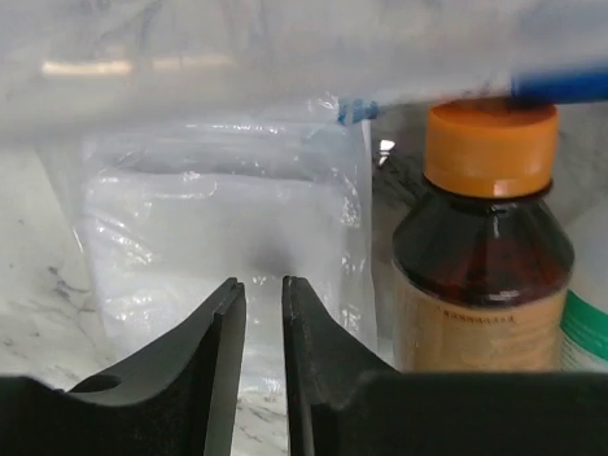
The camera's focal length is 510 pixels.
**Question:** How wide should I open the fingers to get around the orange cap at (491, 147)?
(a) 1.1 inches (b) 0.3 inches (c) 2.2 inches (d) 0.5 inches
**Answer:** (a) 1.1 inches

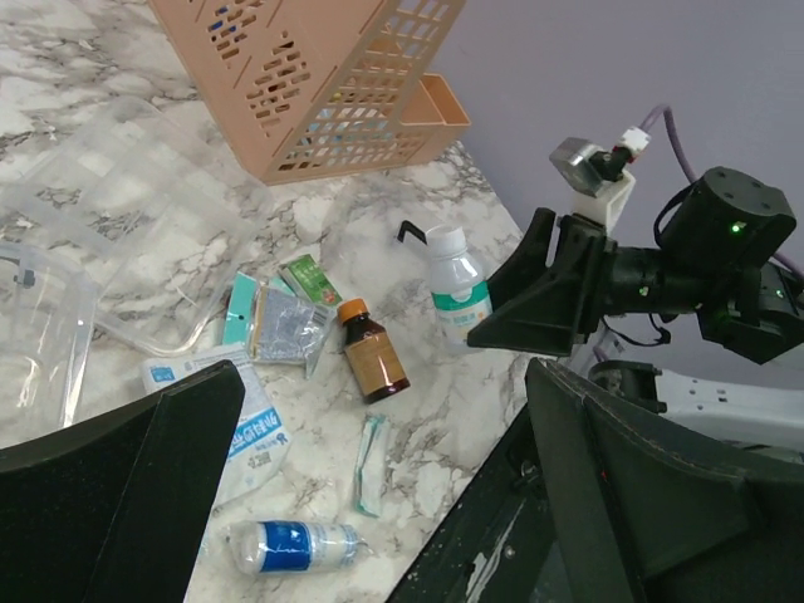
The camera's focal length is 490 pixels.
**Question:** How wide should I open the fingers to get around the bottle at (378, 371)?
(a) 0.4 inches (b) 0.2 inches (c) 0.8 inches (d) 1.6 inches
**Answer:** (d) 1.6 inches

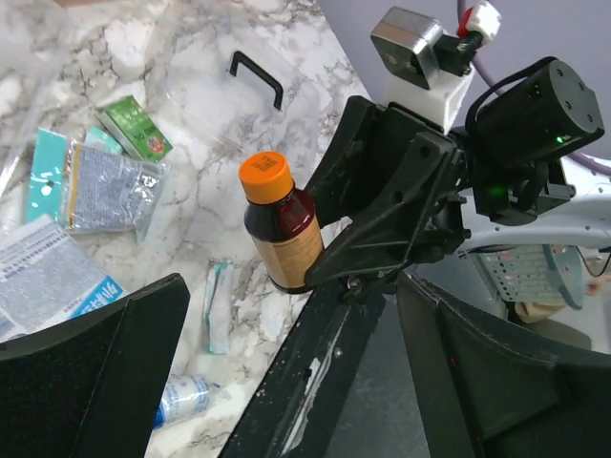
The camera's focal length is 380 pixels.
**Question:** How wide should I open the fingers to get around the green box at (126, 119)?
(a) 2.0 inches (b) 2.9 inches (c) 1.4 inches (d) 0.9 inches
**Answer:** (c) 1.4 inches

